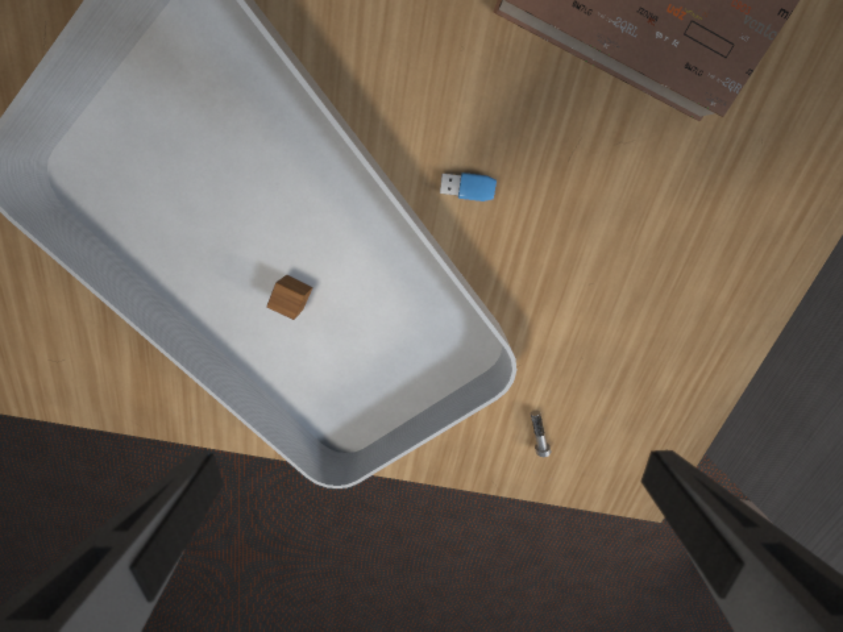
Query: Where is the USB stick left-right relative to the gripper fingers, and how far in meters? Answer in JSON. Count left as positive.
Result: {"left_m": -0.028}
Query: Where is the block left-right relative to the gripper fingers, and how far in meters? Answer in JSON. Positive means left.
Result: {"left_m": 0.090}
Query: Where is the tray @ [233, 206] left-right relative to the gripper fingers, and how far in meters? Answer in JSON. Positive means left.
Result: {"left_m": 0.126}
